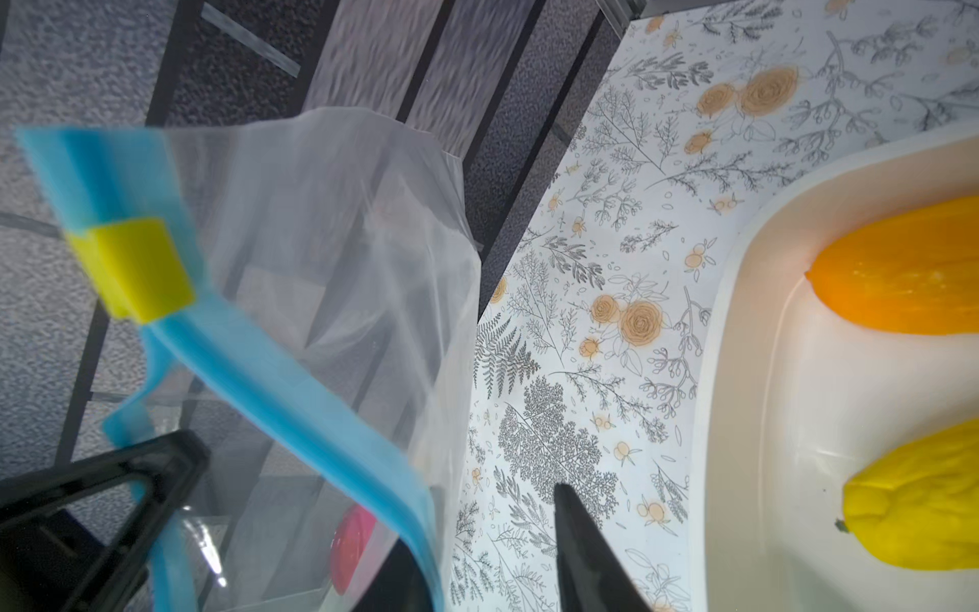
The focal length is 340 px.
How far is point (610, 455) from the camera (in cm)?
30.2
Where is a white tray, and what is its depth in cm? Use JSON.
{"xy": [817, 391], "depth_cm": 21.6}
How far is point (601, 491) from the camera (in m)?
0.299
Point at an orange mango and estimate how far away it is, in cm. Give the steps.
Pixel: (895, 277)
Endpoints: (892, 217), (892, 331)
Size in pixels = 331 - 217 = 114 px
Real size ≈ 5.6 cm
Depth = focal length * real size / size in pixels = 340 * 5.6 / 114 = 16.7 cm
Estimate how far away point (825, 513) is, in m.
0.200
